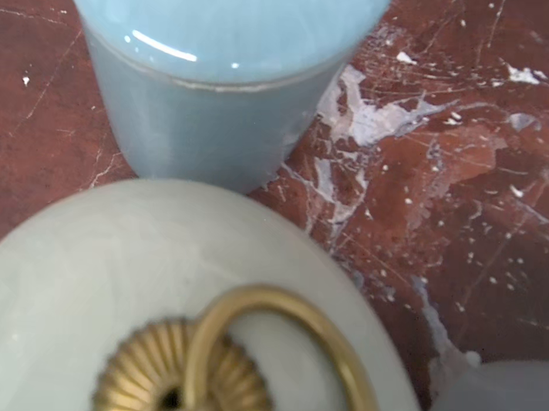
depth separation point x=232, y=116 to point x=336, y=167: 0.085 m.
point x=242, y=92 camera depth: 0.084 m.
sensor-to-point x=443, y=355 distance: 0.166 m.
point x=39, y=93 camera distance: 0.155 m.
point x=232, y=116 → point x=478, y=319 length: 0.125 m.
point x=437, y=349 camera depth: 0.166 m.
d(point x=39, y=93, point x=437, y=349): 0.182 m.
